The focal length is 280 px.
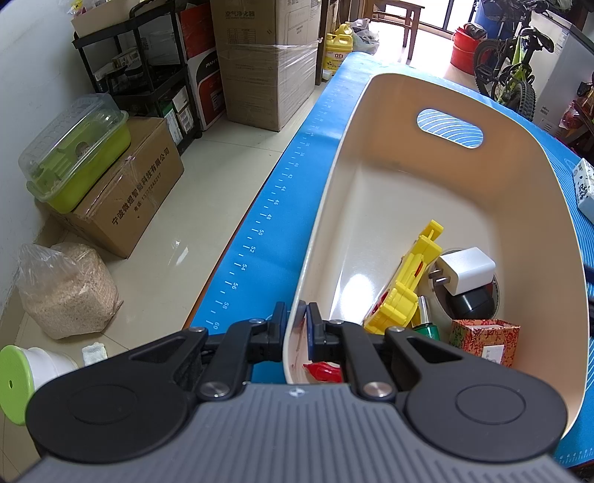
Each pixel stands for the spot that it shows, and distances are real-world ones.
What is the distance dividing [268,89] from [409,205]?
78.4cm

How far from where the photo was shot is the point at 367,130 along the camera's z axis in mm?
260

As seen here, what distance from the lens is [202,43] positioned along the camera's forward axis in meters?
0.71

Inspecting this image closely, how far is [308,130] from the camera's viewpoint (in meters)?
0.34

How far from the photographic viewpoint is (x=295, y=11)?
651 millimetres

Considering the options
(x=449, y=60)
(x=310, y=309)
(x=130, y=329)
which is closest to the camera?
(x=310, y=309)

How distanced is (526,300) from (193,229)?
2.587ft

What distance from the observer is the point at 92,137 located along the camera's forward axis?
0.51m

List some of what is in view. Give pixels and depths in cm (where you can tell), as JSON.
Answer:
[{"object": "green bottle", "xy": [427, 327]}, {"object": "yellow toy", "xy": [408, 275], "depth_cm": 19.8}, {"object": "white charger plug", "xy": [466, 269], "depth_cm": 19.0}, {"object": "bicycle", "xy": [512, 71]}, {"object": "red patterned box", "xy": [483, 340], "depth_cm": 15.3}, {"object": "cream plastic bin", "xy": [375, 193], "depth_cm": 28.3}]

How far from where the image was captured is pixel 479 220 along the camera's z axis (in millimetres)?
270

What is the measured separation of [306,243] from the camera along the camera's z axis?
0.841 ft

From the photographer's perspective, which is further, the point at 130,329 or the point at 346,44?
the point at 346,44

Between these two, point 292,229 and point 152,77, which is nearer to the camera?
point 292,229

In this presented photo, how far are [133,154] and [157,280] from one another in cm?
35.5

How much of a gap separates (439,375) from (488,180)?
0.29 metres

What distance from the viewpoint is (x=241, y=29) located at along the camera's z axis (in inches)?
25.84

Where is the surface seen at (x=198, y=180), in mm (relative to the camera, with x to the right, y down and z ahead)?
(-338, -206, 867)

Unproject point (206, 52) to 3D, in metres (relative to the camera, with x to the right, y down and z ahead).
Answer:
(-0.322, -0.650, 0.752)
